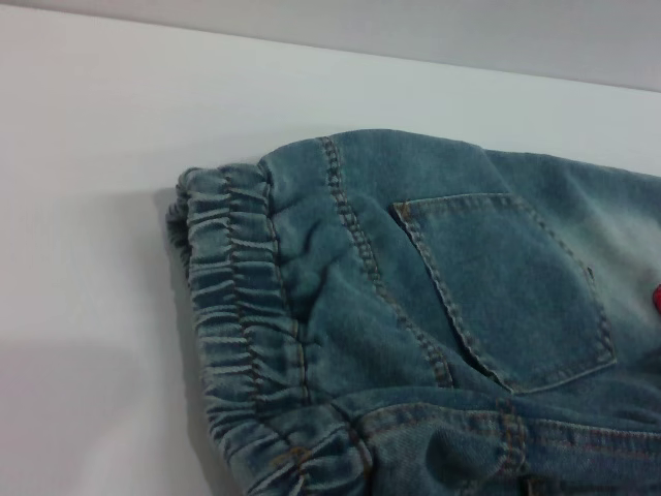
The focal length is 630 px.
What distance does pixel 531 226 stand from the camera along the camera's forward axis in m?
0.406

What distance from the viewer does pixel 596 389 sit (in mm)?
360

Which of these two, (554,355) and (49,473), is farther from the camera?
(554,355)

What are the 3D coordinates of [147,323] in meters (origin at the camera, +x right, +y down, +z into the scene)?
(-0.075, 0.030, 0.267)

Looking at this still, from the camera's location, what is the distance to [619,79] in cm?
58.1

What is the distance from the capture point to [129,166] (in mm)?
293

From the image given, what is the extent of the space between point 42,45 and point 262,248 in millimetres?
146

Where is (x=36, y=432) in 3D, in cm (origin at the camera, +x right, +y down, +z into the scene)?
(-10.5, 6.6, 23.1)

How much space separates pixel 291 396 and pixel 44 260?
11.4 cm

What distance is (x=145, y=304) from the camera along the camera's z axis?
27.0 cm

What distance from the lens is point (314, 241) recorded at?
0.311m

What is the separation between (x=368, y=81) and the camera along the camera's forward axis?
0.413m

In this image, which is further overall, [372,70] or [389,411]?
[372,70]

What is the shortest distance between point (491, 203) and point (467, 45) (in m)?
0.130

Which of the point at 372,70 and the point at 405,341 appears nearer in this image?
the point at 405,341

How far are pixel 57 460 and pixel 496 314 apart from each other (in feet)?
0.758

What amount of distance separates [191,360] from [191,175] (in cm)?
8.4

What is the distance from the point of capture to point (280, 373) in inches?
10.53

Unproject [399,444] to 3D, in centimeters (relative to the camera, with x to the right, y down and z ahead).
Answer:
(3.0, 7.9, 26.0)

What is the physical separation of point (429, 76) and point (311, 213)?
0.185 meters

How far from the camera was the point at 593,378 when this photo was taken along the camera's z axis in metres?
0.364
